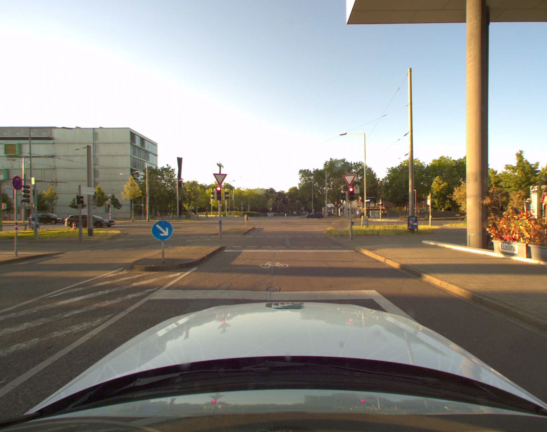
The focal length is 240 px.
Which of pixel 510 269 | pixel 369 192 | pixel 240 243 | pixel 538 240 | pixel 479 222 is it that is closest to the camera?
pixel 510 269

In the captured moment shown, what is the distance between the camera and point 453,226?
2026cm

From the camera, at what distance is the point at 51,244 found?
1418cm

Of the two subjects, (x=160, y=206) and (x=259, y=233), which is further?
(x=160, y=206)

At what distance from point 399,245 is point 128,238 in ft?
55.4

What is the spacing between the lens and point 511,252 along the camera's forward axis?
6.86m

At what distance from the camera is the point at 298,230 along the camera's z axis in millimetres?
20968

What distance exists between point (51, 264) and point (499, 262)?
14.1 m

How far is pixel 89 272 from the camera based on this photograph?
6762 millimetres

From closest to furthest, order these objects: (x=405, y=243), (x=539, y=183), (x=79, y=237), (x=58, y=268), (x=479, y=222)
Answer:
(x=58, y=268)
(x=479, y=222)
(x=405, y=243)
(x=79, y=237)
(x=539, y=183)

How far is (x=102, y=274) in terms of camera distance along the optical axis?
21.5 feet

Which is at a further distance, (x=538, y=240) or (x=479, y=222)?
(x=479, y=222)

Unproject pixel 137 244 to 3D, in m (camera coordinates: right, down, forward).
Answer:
(-7.59, 1.55, 13.54)

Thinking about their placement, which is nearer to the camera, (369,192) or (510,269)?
(510,269)

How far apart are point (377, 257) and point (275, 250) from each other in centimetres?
408

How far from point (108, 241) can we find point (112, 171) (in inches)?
2631

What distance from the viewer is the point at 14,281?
6.17 metres

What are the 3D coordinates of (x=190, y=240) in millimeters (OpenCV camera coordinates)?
(-5064, 1449, 14676)

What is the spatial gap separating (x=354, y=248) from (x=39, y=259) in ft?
42.9

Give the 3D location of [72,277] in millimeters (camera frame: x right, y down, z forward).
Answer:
(-5242, 1581, 6381)

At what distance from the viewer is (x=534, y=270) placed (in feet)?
17.5

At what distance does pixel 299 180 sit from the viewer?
69340 millimetres

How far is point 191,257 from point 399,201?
208 feet
